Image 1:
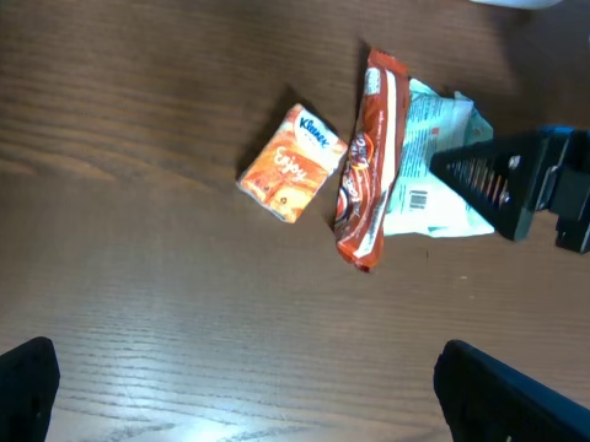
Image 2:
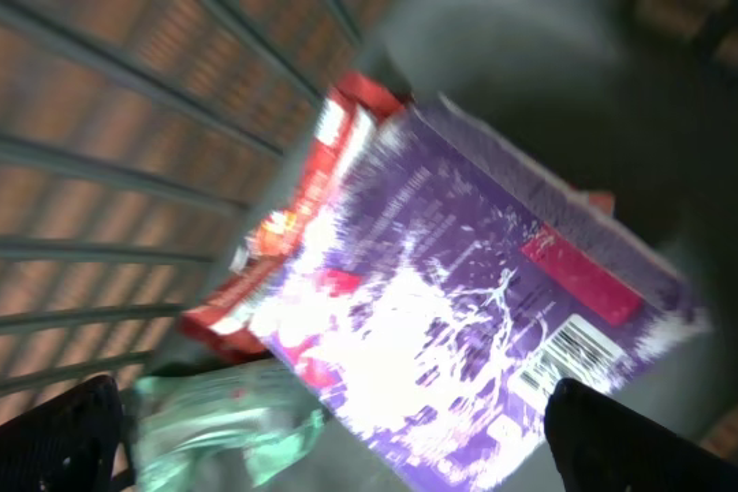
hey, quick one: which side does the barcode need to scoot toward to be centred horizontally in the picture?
Left

